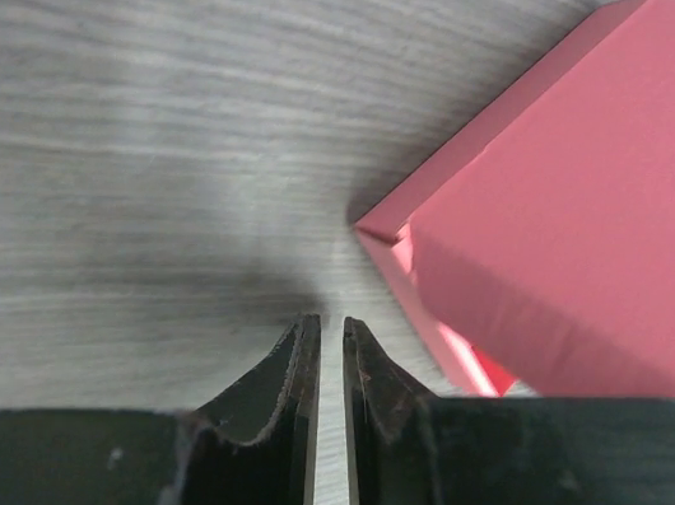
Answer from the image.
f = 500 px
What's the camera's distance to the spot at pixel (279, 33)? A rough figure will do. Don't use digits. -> thirteen centimetres
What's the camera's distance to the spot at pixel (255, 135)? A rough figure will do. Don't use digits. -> thirteen centimetres
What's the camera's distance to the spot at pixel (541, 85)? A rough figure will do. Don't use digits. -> fifteen centimetres
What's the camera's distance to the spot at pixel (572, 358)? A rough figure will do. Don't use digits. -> ten centimetres
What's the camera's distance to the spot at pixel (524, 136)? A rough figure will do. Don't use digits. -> fourteen centimetres
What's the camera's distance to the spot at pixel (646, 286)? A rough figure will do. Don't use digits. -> ten centimetres
